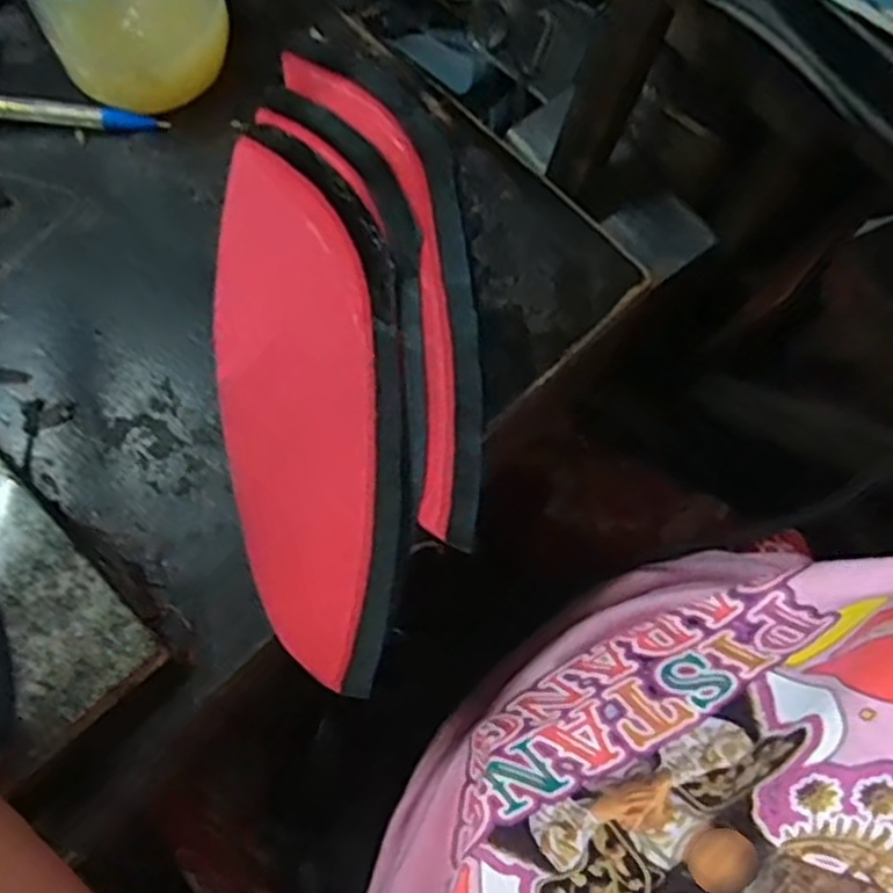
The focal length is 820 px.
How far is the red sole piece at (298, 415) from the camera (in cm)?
31.6
